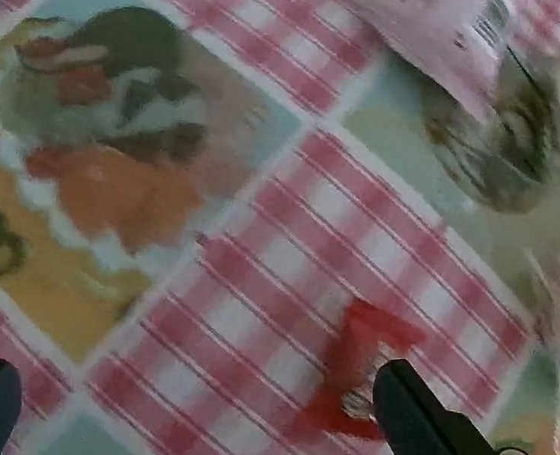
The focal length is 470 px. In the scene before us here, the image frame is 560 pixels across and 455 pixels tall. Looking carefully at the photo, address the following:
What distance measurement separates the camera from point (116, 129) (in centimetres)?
15.0

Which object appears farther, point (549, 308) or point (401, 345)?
point (549, 308)

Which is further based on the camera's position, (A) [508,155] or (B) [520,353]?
(A) [508,155]

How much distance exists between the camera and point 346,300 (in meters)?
0.154

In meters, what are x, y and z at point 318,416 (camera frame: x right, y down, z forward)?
(0.013, 0.057, 0.134)

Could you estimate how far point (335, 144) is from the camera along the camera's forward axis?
16.8cm

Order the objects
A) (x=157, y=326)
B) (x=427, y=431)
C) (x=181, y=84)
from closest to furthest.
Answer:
(x=427, y=431) → (x=157, y=326) → (x=181, y=84)

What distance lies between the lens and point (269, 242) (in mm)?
153

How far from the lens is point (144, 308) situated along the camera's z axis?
5.43 inches

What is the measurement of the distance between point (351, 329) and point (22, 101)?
137 millimetres

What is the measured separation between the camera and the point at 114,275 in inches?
5.44

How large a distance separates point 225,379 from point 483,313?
0.332ft

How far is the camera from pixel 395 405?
0.100 meters

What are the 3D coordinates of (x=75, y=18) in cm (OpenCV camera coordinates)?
(-7.7, -8.3, 15.7)

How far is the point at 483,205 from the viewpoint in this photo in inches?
7.03

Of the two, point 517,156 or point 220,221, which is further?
point 517,156

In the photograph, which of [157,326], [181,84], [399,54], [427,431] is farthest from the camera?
[399,54]

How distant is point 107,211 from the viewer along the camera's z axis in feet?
0.467

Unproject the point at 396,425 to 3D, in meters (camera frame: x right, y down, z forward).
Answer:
(0.028, 0.045, 0.098)

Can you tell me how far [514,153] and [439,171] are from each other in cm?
4.7

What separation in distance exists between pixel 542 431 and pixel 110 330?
0.178 metres

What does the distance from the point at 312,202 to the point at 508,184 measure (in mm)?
93

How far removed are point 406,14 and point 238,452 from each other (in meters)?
0.166
